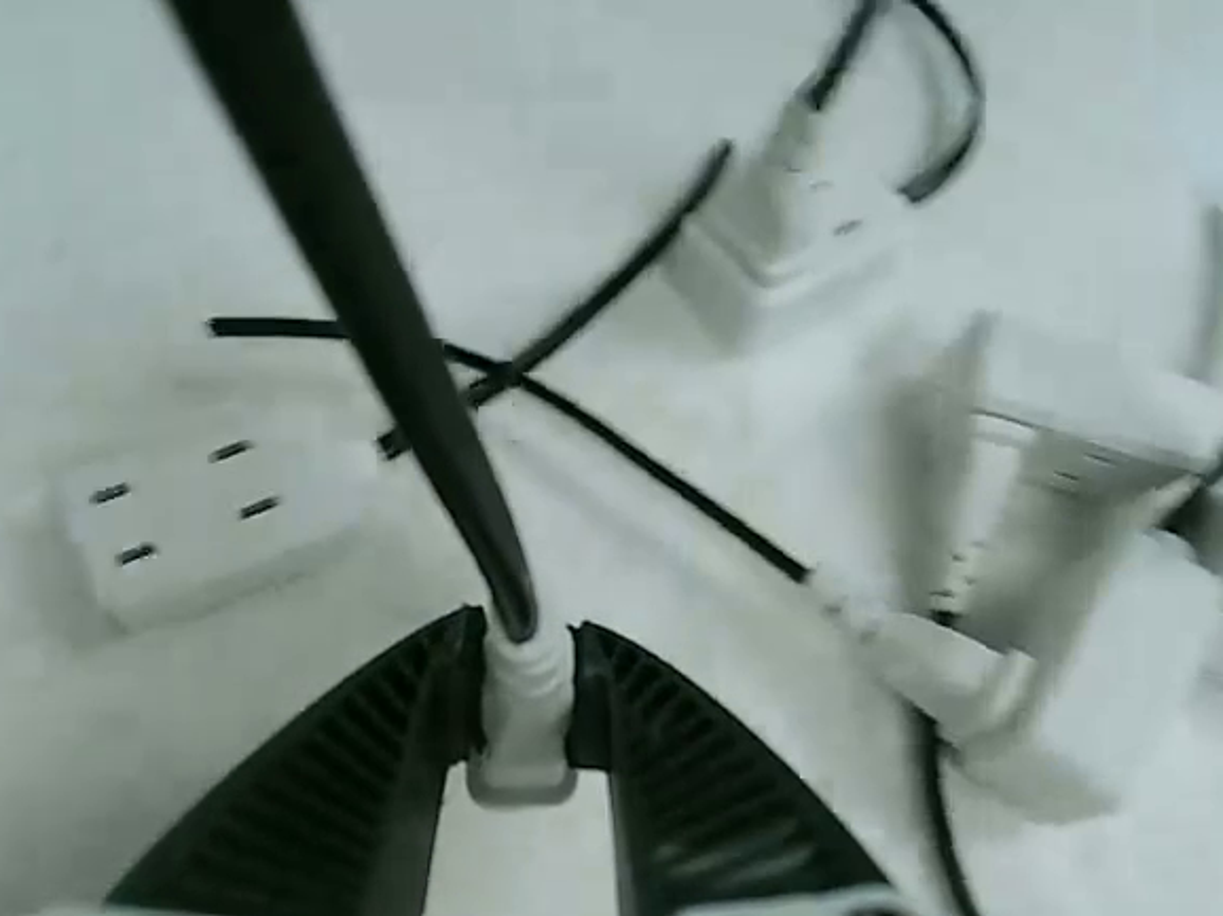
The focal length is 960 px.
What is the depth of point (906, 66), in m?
0.275
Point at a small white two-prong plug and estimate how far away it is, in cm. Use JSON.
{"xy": [517, 741], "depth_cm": 12.3}
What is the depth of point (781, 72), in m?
0.270
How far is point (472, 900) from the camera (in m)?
0.169
